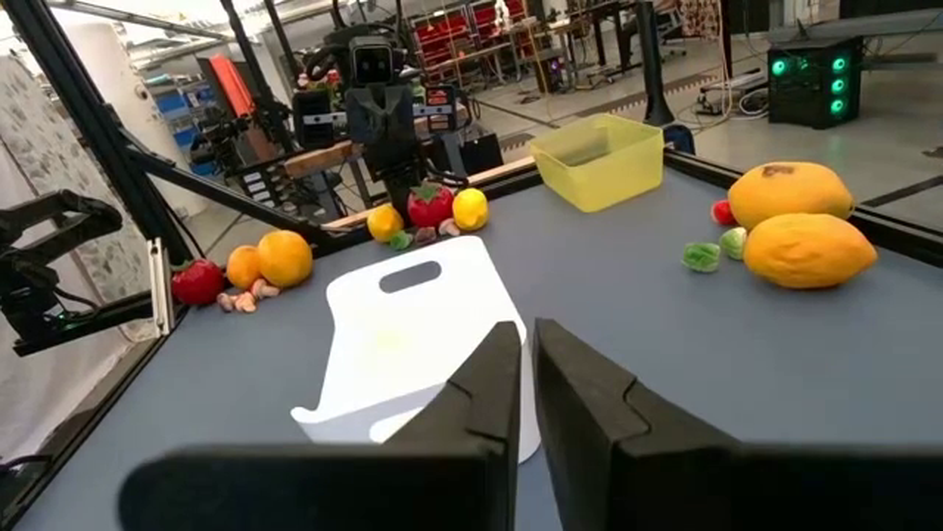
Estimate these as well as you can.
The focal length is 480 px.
Operator: Compute the lateral displacement of the fruit located at (811, 251) from the center of the fingertips. (in centimeters)
Robot: Right: 22.4cm
Operator: How far forward along the approach axis does the fruit located at (811, 251) sit relative to the gripper's fingertips, in centimeters?
Robot: 21.4cm
